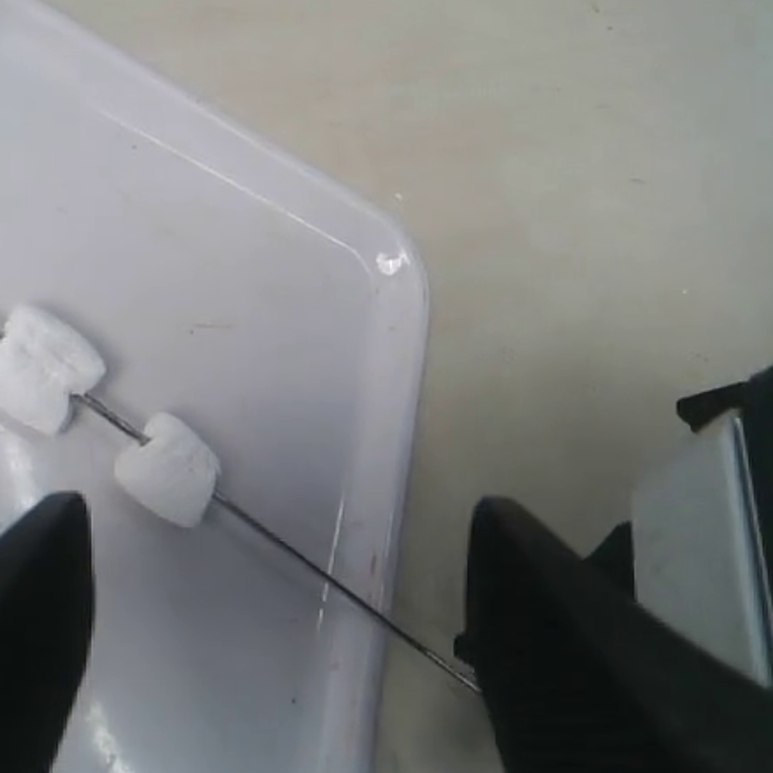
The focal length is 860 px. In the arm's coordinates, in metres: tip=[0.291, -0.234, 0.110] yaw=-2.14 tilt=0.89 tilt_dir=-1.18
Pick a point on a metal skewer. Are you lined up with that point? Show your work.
Metal skewer: pixel (320, 571)
Spot straight below the gripper: (3, 583)
Error right in the picture ≈ 0.092 m
Error up in the picture ≈ 0.005 m
Picture right, in the arm's axes = (cos(yaw), sin(yaw)) = (cos(-2.14), sin(-2.14)) = (-0.539, -0.842)
Picture up, in the arm's axes = (-sin(yaw), cos(yaw)) = (0.842, -0.539)
Move = error right × picture right + error up × picture up = 0.092 × (-0.539, -0.842) + 0.005 × (0.842, -0.539) = (-0.045, -0.080) m
New position = tip + move = (0.291, -0.234) + (-0.045, -0.080) = (0.246, -0.314) m
Length of the move = √((-0.045)² + (-0.080)²) = 0.092 m
Lined up (within 0.02 m)? 0.092 ≥ 0.02, so no
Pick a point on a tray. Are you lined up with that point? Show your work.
Tray: pixel (392, 345)
Spot straight below the gripper: (3, 583)
Error right in the picture ≈ 0.125 m
Error up in the picture ≈ 0.081 m
Picture right, in the arm's axes = (cos(yaw), sin(yaw)) = (cos(-2.14), sin(-2.14)) = (-0.539, -0.842)
Picture up, in the arm's axes = (-sin(yaw), cos(yaw)) = (0.842, -0.539)
Move = error right × picture right + error up × picture up = 0.125 × (-0.539, -0.842) + 0.081 × (0.842, -0.539) = (0.001, -0.149) m
New position = tip + move = (0.291, -0.234) + (0.001, -0.149) = (0.292, -0.383) m
Length of the move = √(0.001² + (-0.149)²) = 0.149 m
Lined up (within 0.02 m)? 0.149 ≥ 0.02, so no
